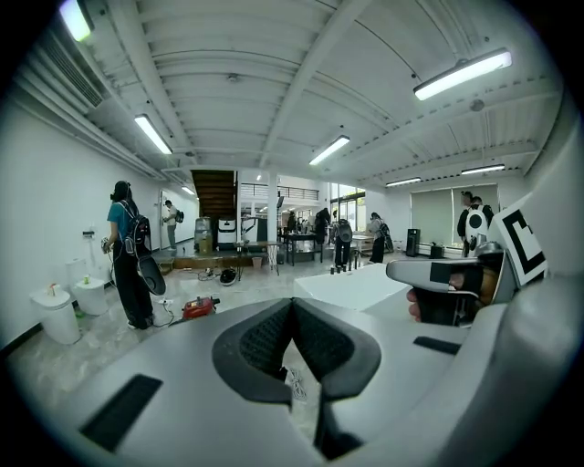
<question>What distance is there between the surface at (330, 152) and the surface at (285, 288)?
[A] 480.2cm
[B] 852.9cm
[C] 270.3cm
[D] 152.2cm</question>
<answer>[C] 270.3cm</answer>
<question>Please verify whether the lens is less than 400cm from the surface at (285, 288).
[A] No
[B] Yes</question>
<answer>[B] Yes</answer>
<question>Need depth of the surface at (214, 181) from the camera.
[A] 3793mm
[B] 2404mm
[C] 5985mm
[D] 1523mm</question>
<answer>[A] 3793mm</answer>
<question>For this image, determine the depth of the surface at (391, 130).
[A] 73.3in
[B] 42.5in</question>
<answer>[A] 73.3in</answer>
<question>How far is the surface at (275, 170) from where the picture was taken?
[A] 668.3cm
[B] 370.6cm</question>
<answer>[B] 370.6cm</answer>
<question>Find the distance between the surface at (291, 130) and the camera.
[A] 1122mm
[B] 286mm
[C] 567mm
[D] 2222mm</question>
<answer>[D] 2222mm</answer>
